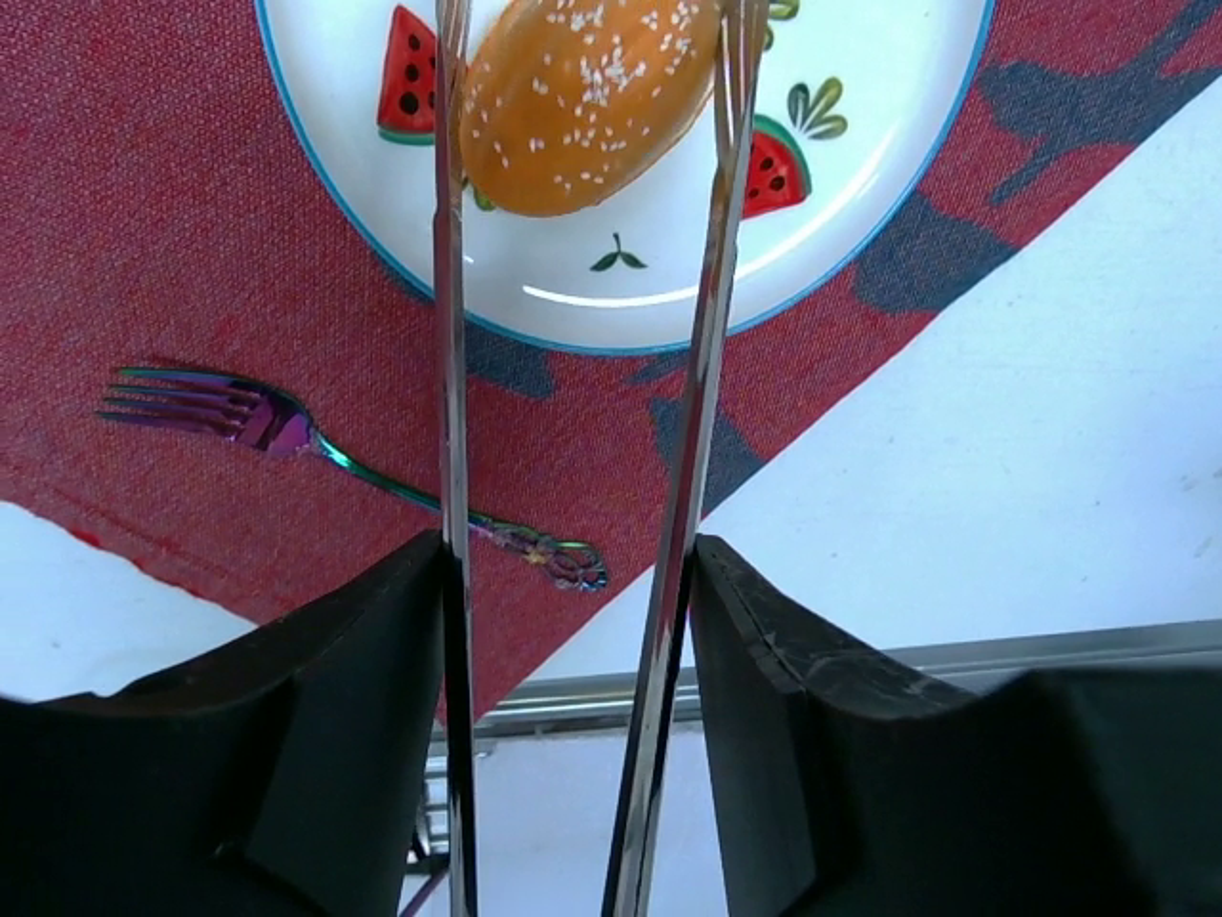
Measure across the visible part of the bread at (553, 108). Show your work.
Physical span ≈ 6.4 cm
Edges: (463, 108), (703, 108)
Span in the image = 703 - 463 = 240 px
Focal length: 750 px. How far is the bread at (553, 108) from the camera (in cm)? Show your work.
Distance from the camera = focal length * physical span / span in the image = 750 * 6.4 / 240 = 20.0 cm
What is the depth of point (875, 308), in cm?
28.3
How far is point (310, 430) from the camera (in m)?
0.274
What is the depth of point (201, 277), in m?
0.238
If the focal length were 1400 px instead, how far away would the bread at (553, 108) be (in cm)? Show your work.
Distance from the camera = focal length * physical span / span in the image = 1400 * 6.4 / 240 = 37.3 cm
